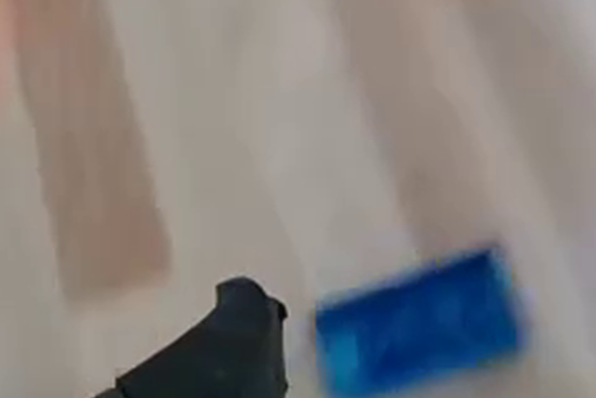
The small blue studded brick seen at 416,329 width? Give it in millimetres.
34 millimetres
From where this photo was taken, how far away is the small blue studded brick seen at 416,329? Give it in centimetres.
26 centimetres
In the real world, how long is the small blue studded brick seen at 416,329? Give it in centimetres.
7 centimetres
